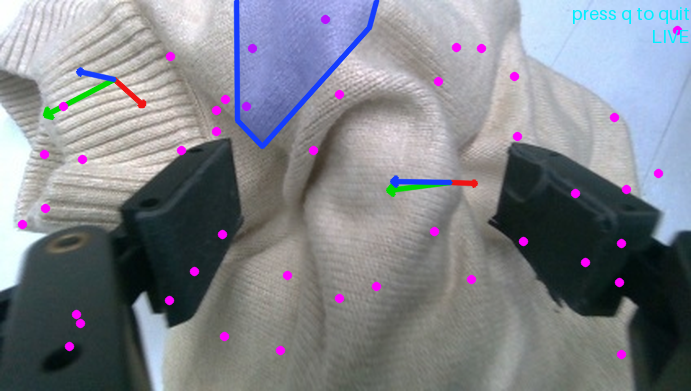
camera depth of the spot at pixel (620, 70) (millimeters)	261
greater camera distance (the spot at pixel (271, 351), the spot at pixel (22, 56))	spot at pixel (22, 56)
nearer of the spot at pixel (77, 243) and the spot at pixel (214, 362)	spot at pixel (77, 243)
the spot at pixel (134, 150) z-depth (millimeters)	108
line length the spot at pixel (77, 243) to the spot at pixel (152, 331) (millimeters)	119
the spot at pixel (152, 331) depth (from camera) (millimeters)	162
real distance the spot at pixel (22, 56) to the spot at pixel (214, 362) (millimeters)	165
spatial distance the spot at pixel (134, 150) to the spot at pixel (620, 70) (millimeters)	320
